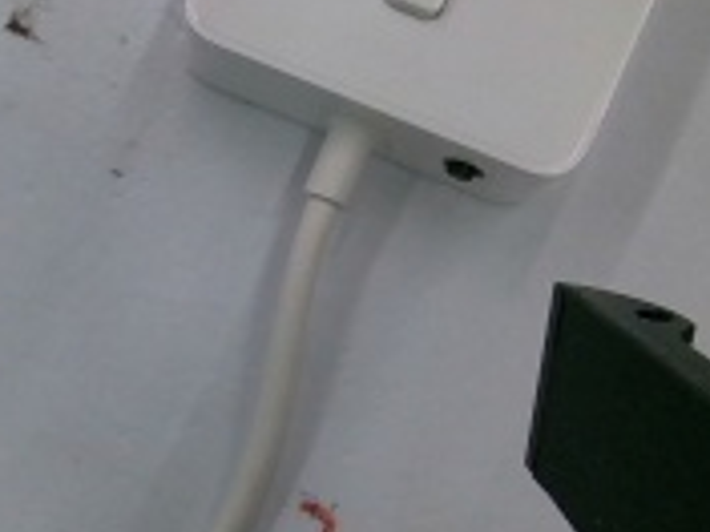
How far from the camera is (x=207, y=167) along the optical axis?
20.5 centimetres

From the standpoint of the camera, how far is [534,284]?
8.36 inches

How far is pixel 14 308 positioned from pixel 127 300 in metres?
0.027

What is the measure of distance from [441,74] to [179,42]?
64 mm

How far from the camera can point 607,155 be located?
0.713ft

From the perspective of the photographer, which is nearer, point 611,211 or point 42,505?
point 42,505

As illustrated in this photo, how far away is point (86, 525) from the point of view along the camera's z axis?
0.193m

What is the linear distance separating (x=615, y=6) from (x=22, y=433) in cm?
15.5

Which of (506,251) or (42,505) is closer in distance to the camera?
(42,505)

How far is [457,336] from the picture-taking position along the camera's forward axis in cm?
20.9

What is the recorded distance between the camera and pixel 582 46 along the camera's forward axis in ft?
0.617

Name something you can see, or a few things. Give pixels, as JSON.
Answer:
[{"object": "white cord", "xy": [260, 433]}]

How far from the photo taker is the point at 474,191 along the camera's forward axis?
20.7 cm

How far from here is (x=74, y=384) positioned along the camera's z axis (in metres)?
0.196

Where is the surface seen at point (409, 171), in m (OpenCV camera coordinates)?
(0.011, -0.021, 0.209)

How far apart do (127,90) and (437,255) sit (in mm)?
82

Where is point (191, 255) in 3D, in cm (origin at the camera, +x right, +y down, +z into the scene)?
(-3.8, -0.2, 20.3)
